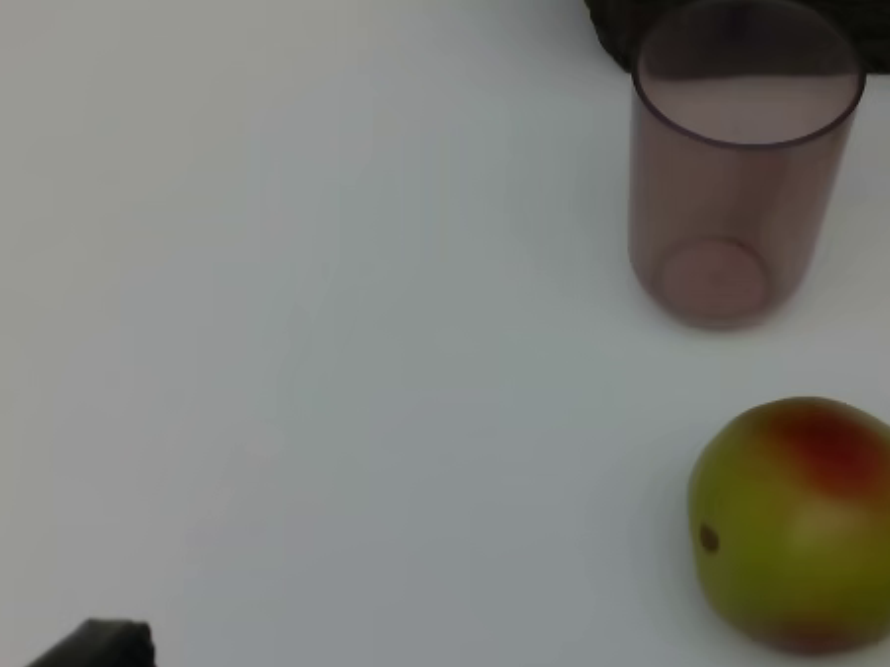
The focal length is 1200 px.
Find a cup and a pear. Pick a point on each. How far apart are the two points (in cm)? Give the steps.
Cup: pixel (750, 81), depth ≈ 34.4 cm
Pear: pixel (829, 516), depth ≈ 27.6 cm
Difference across the image ≈ 11.5 cm
Depth difference = 34.4 - 27.6 = 6.8 cm
Straight-line distance = sqrt(difference across the image^2 + depth difference^2) = sqrt(11.5^2 + 6.8^2) = 13.4 cm
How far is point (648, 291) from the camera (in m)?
0.371
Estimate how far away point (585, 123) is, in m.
0.422
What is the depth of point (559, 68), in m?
0.437
